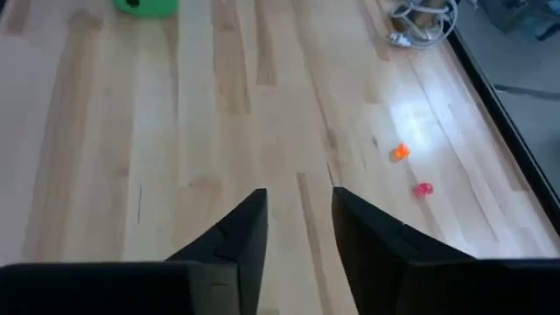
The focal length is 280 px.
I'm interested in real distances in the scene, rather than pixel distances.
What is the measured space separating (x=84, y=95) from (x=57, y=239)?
151 mm

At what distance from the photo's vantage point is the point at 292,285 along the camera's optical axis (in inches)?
10.91

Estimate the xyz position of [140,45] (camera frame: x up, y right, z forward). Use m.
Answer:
(0.138, -0.173, 0.354)

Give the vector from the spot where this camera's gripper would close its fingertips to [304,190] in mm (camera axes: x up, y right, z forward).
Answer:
(-21, 19, 221)

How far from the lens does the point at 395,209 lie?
35.7cm

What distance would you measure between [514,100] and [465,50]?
236.9 centimetres

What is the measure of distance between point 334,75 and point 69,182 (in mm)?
362

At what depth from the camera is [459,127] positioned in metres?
0.473

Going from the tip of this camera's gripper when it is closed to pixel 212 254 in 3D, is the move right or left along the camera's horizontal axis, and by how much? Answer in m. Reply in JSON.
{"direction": "left", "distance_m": 0.025}

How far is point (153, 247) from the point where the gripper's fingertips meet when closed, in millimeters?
202

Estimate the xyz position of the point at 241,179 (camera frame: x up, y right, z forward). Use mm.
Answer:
(-26, -41, 313)

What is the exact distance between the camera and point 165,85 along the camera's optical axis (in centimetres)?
33.9

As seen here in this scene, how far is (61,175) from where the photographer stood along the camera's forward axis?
260 mm

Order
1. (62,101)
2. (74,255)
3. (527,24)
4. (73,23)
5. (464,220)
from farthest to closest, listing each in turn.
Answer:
(527,24), (464,220), (73,23), (62,101), (74,255)

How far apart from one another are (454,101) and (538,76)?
10.135ft

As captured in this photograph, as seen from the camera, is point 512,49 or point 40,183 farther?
point 512,49

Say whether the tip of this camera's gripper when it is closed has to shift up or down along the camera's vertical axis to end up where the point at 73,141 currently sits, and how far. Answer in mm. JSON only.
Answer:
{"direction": "up", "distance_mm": 33}

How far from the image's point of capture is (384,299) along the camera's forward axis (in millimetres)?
72

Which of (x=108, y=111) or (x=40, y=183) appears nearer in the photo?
(x=40, y=183)

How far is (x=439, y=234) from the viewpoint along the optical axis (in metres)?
0.359

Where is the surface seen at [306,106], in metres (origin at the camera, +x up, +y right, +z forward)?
(0.068, 0.038, 0.391)

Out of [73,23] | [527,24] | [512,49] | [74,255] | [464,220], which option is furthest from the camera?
[527,24]

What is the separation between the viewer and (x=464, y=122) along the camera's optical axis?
1.587ft

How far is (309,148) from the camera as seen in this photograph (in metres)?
0.360

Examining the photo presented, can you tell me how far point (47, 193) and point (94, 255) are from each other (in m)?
0.071

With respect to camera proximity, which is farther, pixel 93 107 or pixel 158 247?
pixel 93 107

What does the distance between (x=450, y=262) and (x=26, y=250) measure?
0.299m
